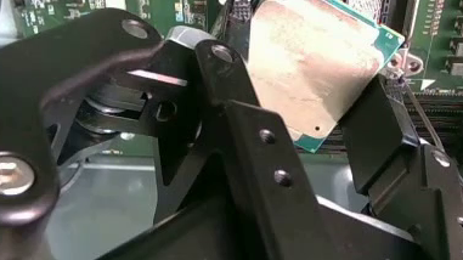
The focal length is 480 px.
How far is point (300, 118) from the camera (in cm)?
15.8
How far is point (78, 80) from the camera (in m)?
0.089
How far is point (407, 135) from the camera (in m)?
0.131
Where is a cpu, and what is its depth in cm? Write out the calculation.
Location: (317, 65)
Endpoints: (249, 35), (359, 95)
Apparent size = √((359 − 249)² + (95 − 35)²) = 125 px
Physical size ≈ 4.0 cm
Distance from the camera = focal length × physical size ÷ apparent size = 480 × 4.0 ÷ 125 = 15.4 cm
